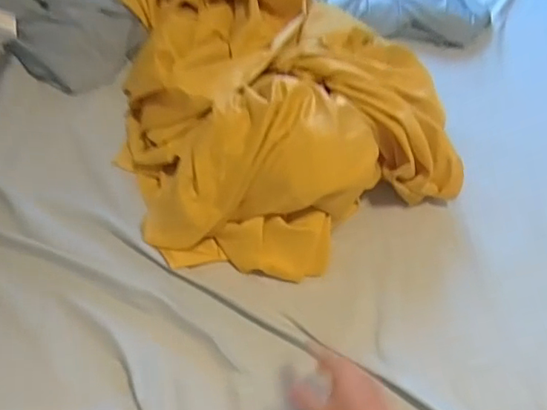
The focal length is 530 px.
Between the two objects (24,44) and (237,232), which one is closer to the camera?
(237,232)

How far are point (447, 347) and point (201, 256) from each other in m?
0.327

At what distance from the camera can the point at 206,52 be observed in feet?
2.756

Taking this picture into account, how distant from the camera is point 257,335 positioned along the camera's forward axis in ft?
1.987

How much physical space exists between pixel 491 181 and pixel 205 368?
559 millimetres

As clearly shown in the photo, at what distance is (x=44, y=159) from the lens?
0.769 m

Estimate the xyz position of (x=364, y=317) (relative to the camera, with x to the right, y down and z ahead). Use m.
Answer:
(0.114, 0.141, 0.657)

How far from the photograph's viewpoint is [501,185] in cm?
85.8

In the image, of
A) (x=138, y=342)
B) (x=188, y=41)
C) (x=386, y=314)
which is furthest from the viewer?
(x=188, y=41)

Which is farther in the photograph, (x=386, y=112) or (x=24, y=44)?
(x=24, y=44)

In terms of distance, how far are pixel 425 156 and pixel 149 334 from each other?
16.54 inches

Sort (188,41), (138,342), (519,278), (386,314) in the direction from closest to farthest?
(138,342), (386,314), (519,278), (188,41)

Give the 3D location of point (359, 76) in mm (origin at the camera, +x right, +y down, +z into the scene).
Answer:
(114, -169, 714)

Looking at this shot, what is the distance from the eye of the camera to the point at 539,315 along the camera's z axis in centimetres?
69.8

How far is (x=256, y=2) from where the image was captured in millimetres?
853

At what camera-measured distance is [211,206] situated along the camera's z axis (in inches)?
26.50

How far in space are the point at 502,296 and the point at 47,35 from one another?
805mm

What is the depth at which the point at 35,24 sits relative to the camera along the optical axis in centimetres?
88.6

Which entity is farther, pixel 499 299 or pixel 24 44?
pixel 24 44

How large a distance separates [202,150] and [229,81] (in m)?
0.148

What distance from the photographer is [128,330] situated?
0.604 m

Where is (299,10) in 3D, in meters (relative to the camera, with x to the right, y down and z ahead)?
(0.041, -0.305, 0.854)

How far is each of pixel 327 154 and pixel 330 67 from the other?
140mm
